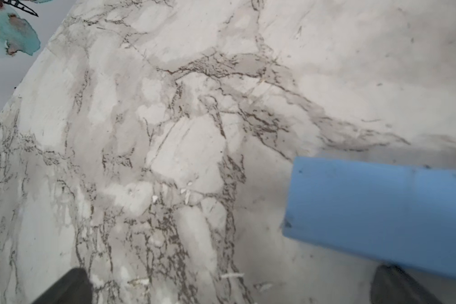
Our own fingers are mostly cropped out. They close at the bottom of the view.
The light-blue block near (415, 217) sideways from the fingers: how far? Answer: 5.5 centimetres right
